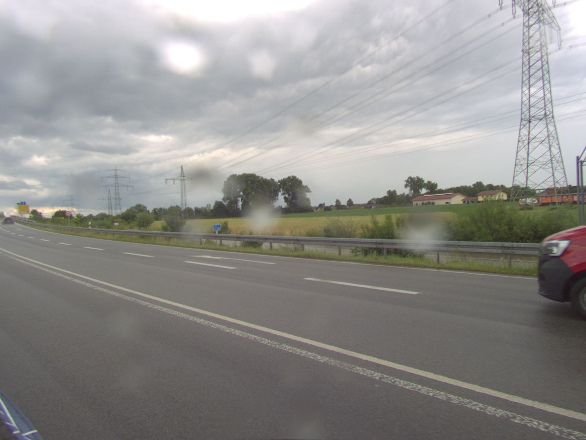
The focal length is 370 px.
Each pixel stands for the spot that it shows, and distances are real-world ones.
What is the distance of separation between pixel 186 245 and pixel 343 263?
1180 centimetres

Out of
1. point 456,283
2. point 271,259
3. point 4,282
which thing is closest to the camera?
point 456,283

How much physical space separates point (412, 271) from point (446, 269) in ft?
3.94

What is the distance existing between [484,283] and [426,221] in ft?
104

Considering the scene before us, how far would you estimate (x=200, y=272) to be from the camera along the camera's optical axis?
1056cm

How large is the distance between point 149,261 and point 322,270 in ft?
23.1

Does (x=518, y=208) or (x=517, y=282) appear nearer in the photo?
(x=517, y=282)

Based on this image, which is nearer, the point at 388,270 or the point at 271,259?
the point at 388,270

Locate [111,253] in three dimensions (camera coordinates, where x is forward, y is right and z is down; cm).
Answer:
(1758, -876, 159)

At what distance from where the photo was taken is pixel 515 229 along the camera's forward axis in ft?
85.3

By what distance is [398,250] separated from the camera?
1512 cm

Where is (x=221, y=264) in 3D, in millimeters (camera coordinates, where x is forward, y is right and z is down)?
(12678, -2510, 1511)

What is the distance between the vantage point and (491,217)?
27.1m

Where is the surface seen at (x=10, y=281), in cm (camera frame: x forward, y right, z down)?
(921, -718, 151)

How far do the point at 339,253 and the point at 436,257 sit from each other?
3777 millimetres

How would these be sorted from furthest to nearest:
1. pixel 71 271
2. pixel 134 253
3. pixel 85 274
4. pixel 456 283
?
pixel 134 253, pixel 71 271, pixel 85 274, pixel 456 283

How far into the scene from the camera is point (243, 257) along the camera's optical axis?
15077 millimetres

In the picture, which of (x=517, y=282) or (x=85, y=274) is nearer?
(x=517, y=282)

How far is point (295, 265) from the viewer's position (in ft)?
40.4

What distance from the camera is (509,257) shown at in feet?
34.2

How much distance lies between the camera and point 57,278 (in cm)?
975

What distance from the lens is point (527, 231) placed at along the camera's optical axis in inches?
1007

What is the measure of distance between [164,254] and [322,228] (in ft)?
102
